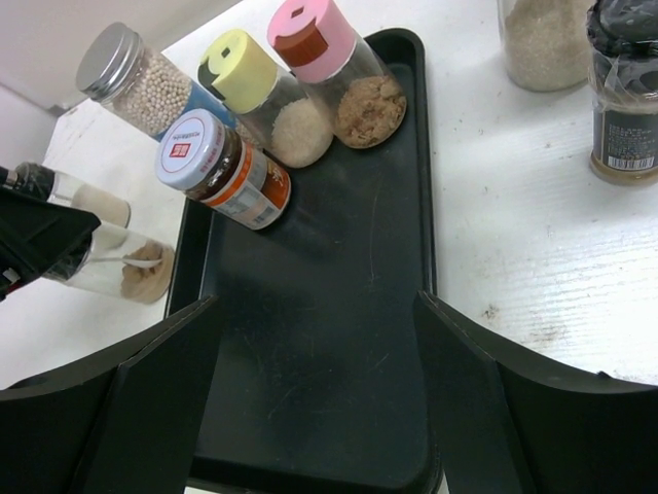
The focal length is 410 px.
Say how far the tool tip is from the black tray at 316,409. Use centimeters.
The fingertips are 15.1cm from the black tray at 316,409.
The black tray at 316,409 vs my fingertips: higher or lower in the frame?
The black tray at 316,409 is lower in the frame.
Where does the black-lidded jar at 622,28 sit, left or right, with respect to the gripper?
Pretty sure it's right.
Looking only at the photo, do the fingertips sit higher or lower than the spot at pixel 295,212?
In the photo, the fingertips appear lower than the spot at pixel 295,212.
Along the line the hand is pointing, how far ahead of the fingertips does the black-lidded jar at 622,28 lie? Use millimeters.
70mm in the pointing direction.
